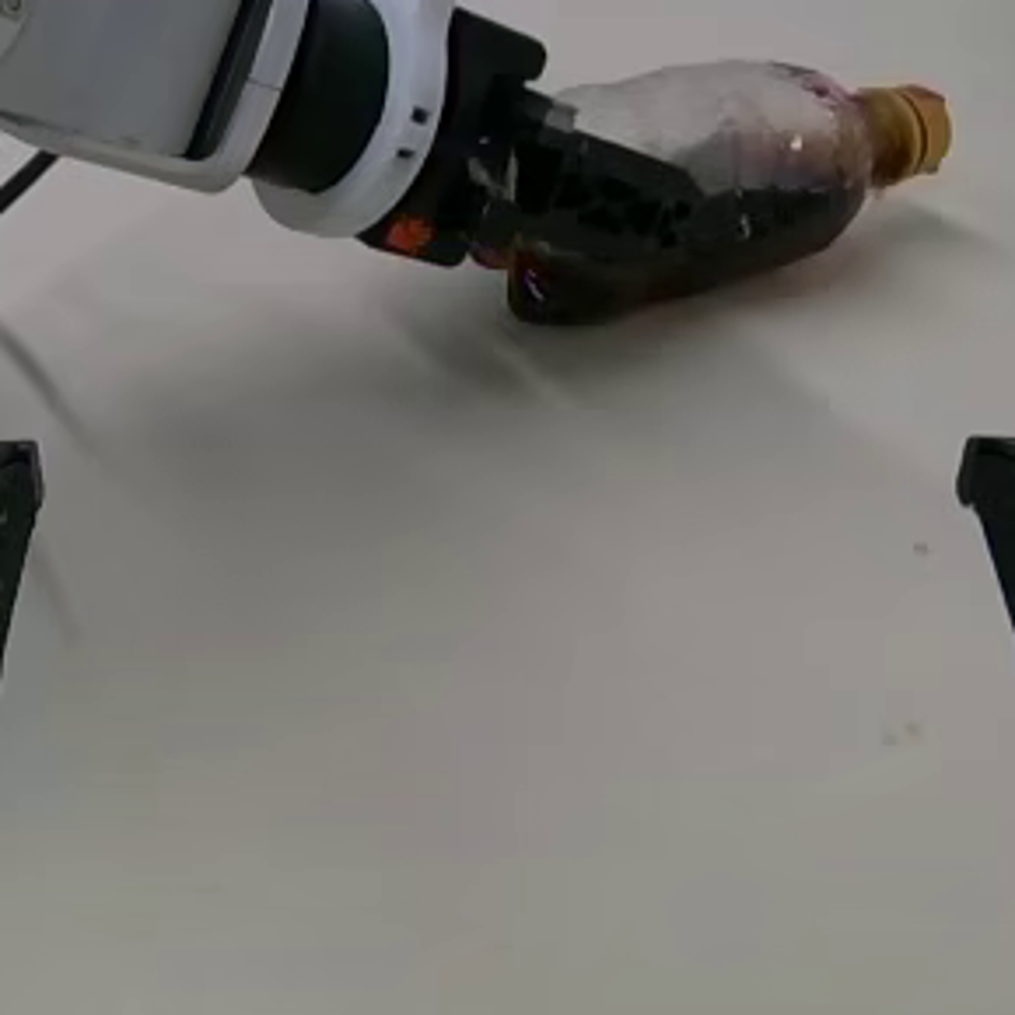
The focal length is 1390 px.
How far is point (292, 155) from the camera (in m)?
0.302
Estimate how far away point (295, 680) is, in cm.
27.0
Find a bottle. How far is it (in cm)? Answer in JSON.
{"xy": [768, 134], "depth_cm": 37.6}
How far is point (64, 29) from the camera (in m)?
0.264
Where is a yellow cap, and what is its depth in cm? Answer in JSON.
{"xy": [908, 117], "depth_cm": 41.2}
